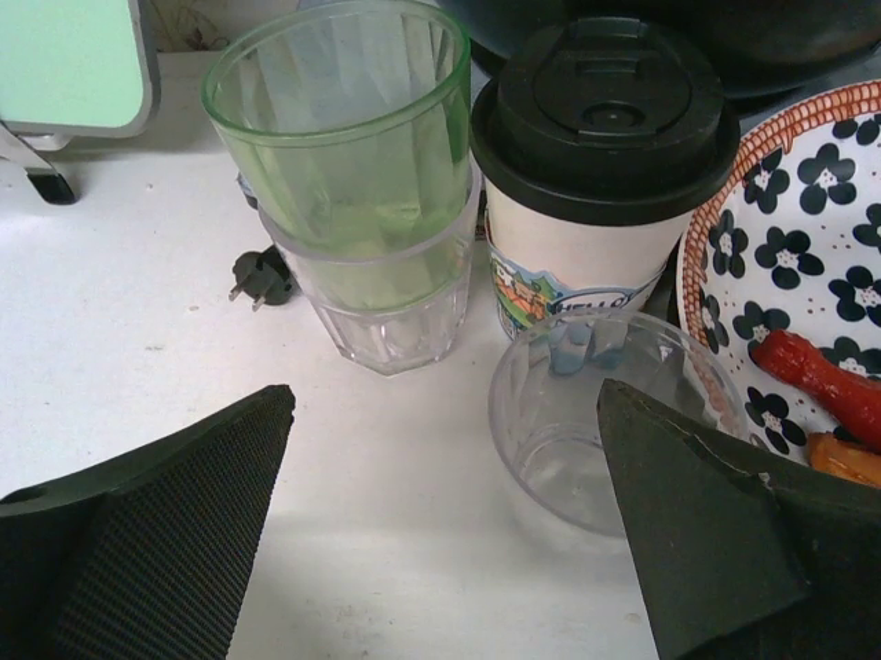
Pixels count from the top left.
The patterned bowl at <781, 253> is placed, relative to the pale green cutting board at <77, 68>, to the right in this shot.
The patterned bowl at <781, 253> is the target; the vertical direction the pale green cutting board at <77, 68> needs to travel in the image is down.
